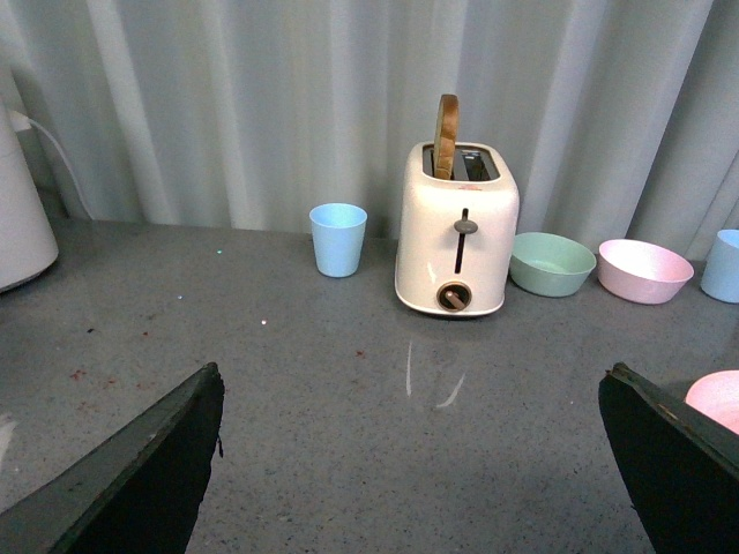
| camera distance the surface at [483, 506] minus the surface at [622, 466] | 26.3 cm. |
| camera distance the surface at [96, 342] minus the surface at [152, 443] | 43.9 cm. |
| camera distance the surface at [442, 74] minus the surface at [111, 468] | 55.4 cm. |
